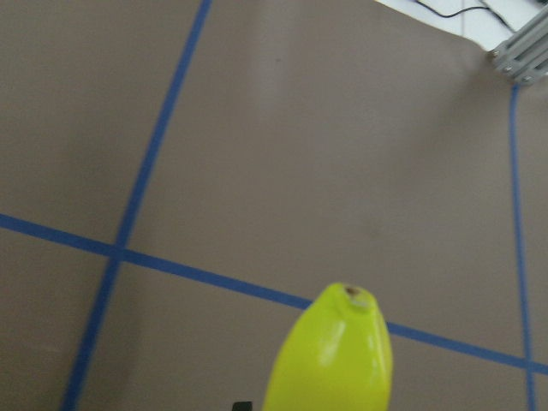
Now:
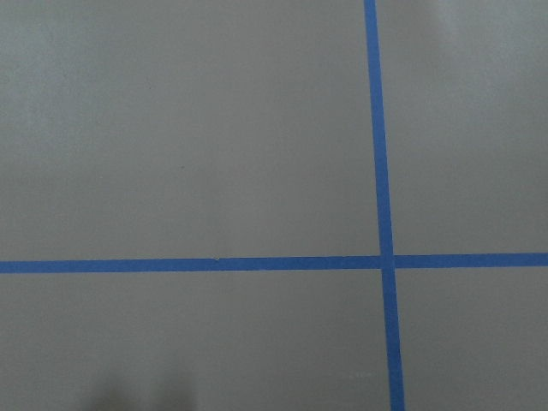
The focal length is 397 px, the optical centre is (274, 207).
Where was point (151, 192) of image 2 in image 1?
out of view
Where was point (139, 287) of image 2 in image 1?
out of view
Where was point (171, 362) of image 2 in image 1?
out of view
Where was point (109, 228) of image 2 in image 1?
out of view
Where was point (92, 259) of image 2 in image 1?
out of view
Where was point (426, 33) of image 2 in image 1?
[271, 84]
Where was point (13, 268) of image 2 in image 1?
out of view
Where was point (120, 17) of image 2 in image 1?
out of view
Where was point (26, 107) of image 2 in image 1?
out of view
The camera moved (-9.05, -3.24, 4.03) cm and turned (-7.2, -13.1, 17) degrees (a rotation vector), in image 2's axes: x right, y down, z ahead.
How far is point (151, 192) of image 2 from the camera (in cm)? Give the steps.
Same point in image 1: out of view, so can't triangulate
Estimated depth ≈ 33.4 cm
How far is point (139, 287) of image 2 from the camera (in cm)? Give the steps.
Same point in image 1: out of view, so can't triangulate
Estimated depth ≈ 31.8 cm
